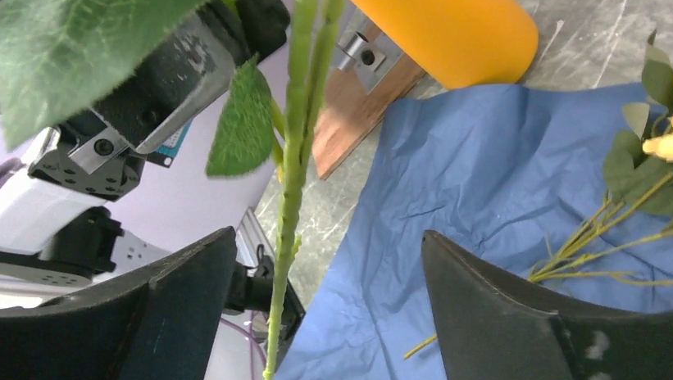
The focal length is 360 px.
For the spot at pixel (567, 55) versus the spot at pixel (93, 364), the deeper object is the spot at pixel (567, 55).
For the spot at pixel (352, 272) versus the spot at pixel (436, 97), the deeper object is the spot at pixel (352, 272).
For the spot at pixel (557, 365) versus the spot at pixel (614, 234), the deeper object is the spot at pixel (614, 234).
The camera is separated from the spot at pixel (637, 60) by 0.333 m.
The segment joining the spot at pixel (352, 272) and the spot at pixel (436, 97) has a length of 0.283 m.
